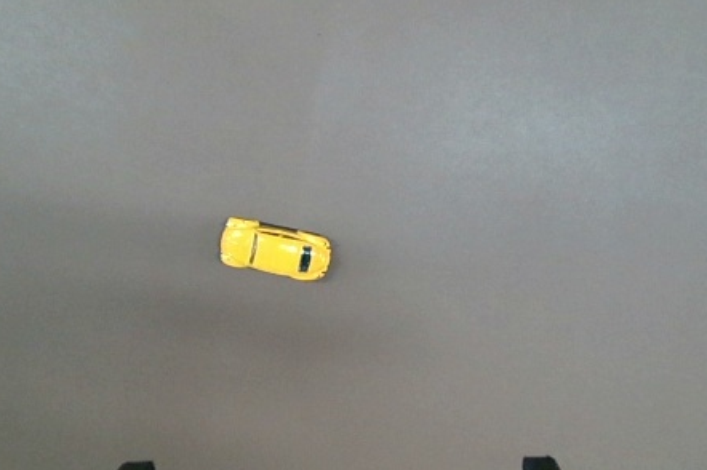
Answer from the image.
What length does the yellow beetle car have? Use mm. A rough figure will do. -> approx. 105 mm
In the real world, how wide is the yellow beetle car? Use mm. A rough figure will do. -> approx. 44 mm
